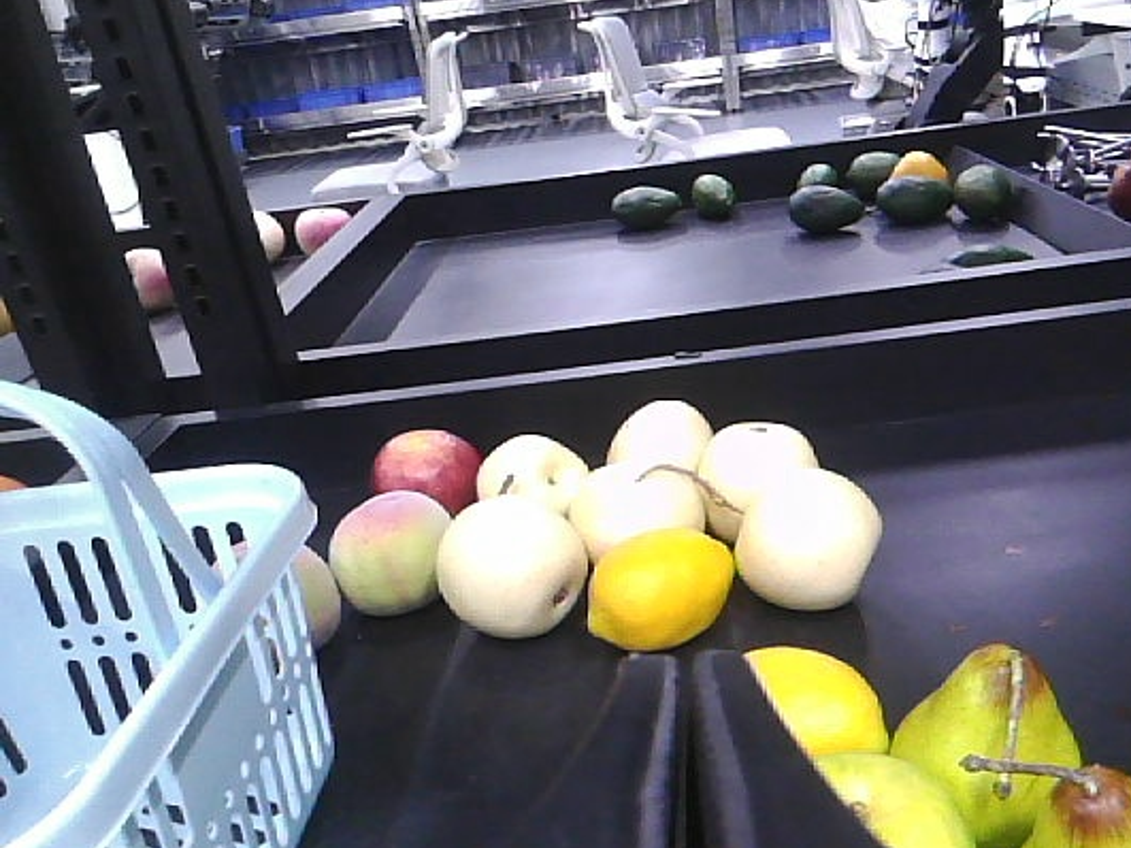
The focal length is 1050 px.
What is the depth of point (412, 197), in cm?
156.9
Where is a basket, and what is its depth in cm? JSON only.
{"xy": [167, 736], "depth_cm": 34.2}
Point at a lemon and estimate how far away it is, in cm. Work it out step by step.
Pixel: (661, 586)
Edges: (588, 590), (729, 590)
Size in the image = 729 - 588 = 141 px
Physical size ≈ 7.9 cm
Depth = focal length × physical size / size in the image = 1050 × 7.9 / 141 = 58.8 cm
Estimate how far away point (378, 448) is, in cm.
83.8
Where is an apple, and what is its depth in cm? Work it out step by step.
Pixel: (514, 557)
Edges: (446, 535), (576, 599)
Size in the image = √((576 - 446)² + (599 - 535)²) = 145 px
Physical size ≈ 8.4 cm
Depth = focal length × physical size / size in the image = 1050 × 8.4 / 145 = 60.8 cm
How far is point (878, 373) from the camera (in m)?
0.821
